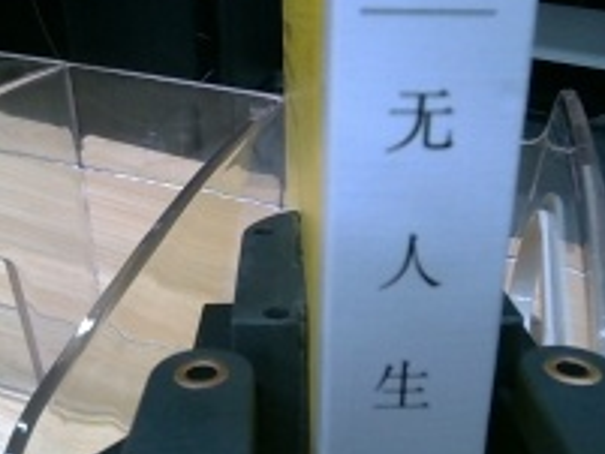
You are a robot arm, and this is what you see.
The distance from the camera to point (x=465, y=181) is 0.06 meters.
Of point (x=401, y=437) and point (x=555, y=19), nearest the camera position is point (x=401, y=437).
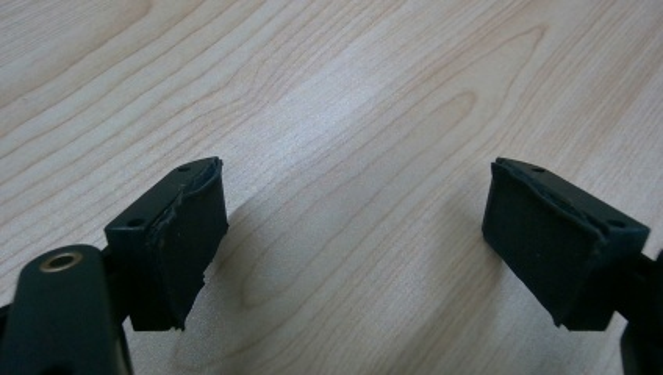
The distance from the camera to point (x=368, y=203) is 0.10 meters.
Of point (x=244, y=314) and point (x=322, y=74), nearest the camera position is point (x=244, y=314).
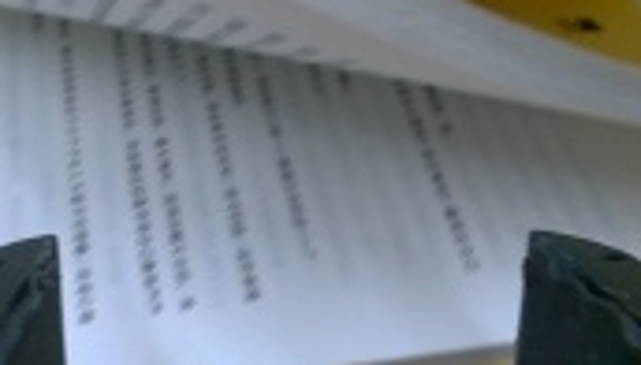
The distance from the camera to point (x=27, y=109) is 0.19 meters.
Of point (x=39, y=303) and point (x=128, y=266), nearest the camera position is point (x=39, y=303).
